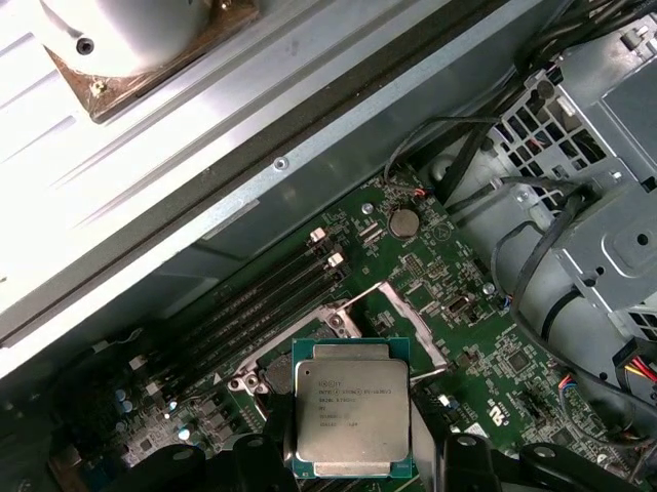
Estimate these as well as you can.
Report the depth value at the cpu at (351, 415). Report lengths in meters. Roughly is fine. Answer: 0.15 m
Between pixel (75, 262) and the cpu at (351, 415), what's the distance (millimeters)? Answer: 112 mm
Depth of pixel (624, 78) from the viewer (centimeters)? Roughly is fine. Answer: 21 cm
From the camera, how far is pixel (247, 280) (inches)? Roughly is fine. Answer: 11 in
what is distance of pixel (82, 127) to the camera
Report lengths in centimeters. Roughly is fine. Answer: 32 cm
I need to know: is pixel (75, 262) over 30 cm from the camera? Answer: no
